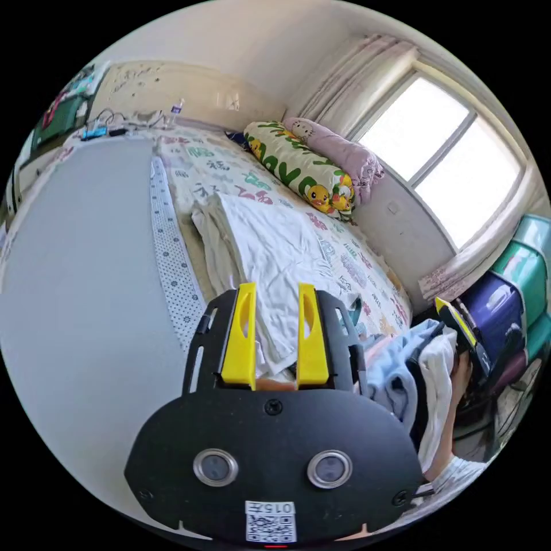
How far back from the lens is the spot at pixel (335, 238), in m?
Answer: 0.717
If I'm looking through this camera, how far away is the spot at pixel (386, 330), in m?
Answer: 0.501
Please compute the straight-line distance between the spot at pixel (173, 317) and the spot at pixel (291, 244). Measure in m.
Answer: 0.278
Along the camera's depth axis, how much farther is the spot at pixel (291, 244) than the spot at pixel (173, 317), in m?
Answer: 0.167
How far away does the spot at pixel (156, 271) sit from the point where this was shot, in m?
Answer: 0.210
